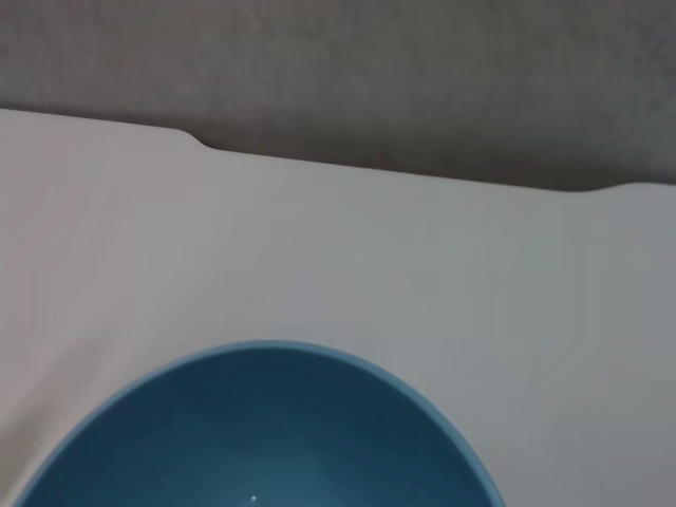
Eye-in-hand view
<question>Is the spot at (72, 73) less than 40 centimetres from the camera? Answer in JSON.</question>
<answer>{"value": false}</answer>
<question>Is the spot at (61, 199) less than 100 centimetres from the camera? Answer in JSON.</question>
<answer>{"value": true}</answer>
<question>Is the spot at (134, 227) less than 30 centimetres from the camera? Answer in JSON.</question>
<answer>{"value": false}</answer>
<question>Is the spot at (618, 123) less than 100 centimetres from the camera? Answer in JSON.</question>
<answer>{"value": true}</answer>
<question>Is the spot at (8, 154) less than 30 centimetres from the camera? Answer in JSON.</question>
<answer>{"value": false}</answer>
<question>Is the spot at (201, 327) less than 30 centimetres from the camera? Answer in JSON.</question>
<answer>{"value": false}</answer>
